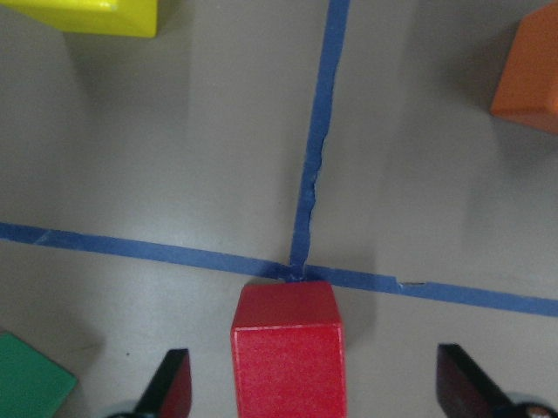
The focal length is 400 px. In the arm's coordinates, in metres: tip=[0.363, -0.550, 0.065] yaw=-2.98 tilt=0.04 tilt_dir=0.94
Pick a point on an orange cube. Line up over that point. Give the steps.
Orange cube: pixel (526, 99)
Spot straight below the gripper: (310, 341)
Gap right in the picture ≈ 0.096 m
Gap up in the picture ≈ 0.102 m
Picture right, in the arm's axes = (cos(yaw), sin(yaw)) = (cos(-2.98), sin(-2.98)) = (-0.987, -0.161)
Picture up, in the arm's axes = (-sin(yaw), cos(yaw)) = (0.161, -0.987)
Move = gap right × picture right + gap up × picture up = 0.096 × (-0.987, -0.161) + 0.102 × (0.161, -0.987) = (-0.078, -0.116) m
Goal = tip + move = (0.363, -0.550) + (-0.078, -0.116) = (0.285, -0.666) m
Length of the move = √((-0.078)² + (-0.116)²) = 0.140 m
Lined up before moving (within 0.02 m)? 0.140 ≥ 0.02, so no
